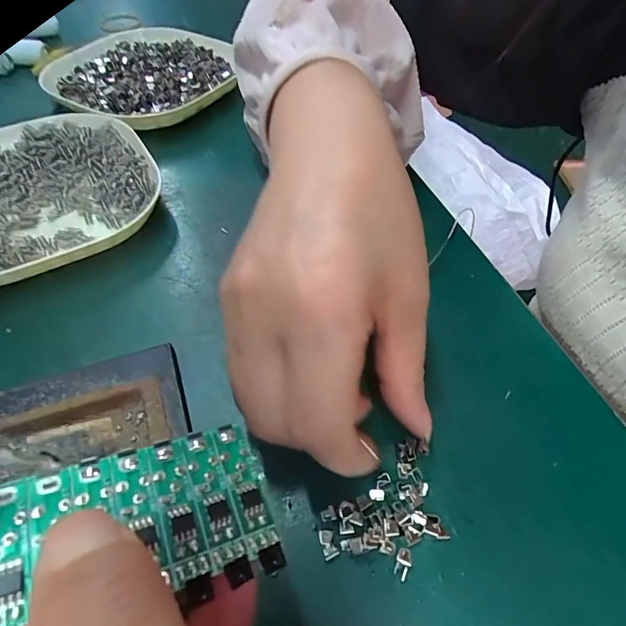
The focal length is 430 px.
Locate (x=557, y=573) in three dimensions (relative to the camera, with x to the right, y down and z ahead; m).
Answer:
(0.087, 0.093, 0.154)

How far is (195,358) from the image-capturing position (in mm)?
209

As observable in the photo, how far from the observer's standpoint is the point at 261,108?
0.229 m

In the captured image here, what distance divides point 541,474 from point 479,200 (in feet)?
1.748

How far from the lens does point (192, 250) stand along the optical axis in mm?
251

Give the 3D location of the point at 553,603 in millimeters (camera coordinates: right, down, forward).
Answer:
(82, 100, 149)

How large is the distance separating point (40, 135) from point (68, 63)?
11.3 centimetres

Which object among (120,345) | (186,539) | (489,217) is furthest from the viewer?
(489,217)

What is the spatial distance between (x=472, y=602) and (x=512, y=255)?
558mm

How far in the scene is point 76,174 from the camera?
28.4 cm

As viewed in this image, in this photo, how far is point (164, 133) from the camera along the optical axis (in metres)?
0.327

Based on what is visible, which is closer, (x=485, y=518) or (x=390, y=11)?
(x=485, y=518)

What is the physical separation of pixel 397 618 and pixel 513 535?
53mm

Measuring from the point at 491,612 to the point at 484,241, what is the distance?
1.846 ft

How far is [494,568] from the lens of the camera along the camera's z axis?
6.07 inches

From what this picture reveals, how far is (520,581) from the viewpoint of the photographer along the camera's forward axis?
152 mm

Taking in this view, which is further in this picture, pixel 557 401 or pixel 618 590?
pixel 557 401

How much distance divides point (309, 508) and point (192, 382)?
0.078 m

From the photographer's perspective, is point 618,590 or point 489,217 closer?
point 618,590

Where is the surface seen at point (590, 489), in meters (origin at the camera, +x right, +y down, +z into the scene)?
(0.111, 0.071, 0.174)

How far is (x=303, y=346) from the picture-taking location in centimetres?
13.1

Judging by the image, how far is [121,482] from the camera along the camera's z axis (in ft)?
0.326

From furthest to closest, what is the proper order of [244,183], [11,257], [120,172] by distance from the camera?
1. [244,183]
2. [120,172]
3. [11,257]
